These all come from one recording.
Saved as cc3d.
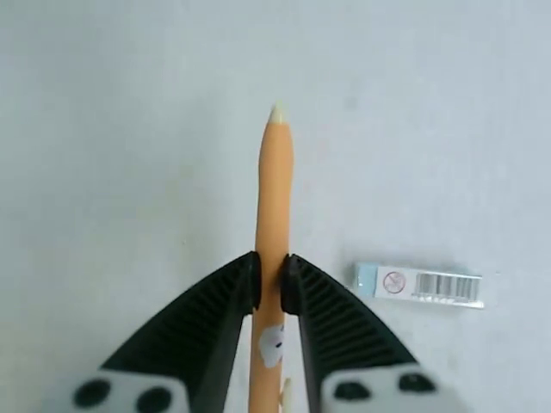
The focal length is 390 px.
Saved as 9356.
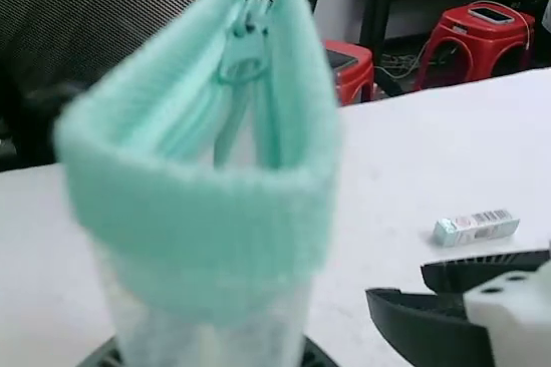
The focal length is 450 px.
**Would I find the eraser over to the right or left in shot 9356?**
Right

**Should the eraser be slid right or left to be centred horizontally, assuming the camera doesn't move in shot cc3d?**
Left

